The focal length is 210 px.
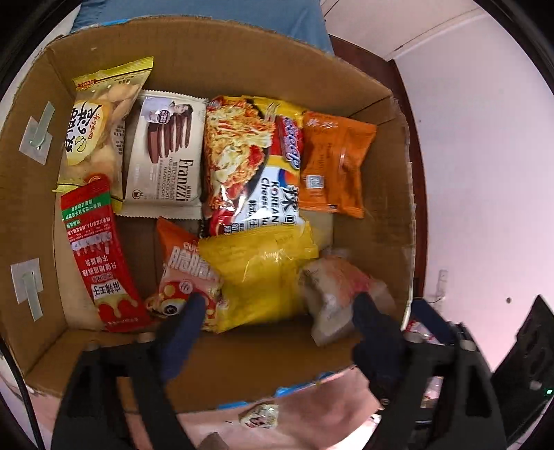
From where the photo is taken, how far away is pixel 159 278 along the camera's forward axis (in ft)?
0.568

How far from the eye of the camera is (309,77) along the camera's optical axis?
0.151 m

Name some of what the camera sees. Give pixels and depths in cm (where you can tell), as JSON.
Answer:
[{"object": "yellow chip bag", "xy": [93, 128]}, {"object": "orange pack", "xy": [331, 162], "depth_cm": 19.5}, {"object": "red stick pack", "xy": [97, 256], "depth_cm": 12.6}, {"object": "yellow pack", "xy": [256, 276], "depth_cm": 17.5}, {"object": "open cardboard box", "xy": [224, 59], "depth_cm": 12.4}, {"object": "small wrapped snack", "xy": [259, 414], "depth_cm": 25.7}]

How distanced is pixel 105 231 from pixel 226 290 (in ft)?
0.369

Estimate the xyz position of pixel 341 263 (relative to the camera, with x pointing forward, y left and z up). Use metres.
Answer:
(0.206, -0.064, -0.029)

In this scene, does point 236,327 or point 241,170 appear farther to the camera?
point 236,327

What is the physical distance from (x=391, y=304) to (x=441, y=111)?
5.947 ft

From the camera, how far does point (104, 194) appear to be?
0.392ft

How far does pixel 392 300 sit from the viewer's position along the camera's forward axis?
0.601ft

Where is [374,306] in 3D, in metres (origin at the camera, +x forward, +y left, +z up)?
(0.095, -0.048, -0.036)

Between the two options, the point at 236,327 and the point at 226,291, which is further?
the point at 236,327

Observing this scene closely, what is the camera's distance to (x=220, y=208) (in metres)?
0.164

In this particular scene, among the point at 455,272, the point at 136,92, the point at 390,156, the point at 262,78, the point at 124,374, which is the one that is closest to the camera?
the point at 124,374

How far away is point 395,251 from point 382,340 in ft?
0.440

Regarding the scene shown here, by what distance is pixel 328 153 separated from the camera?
193 mm

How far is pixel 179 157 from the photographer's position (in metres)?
0.155

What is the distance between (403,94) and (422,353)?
2.152m

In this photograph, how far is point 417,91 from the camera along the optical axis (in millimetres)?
1234
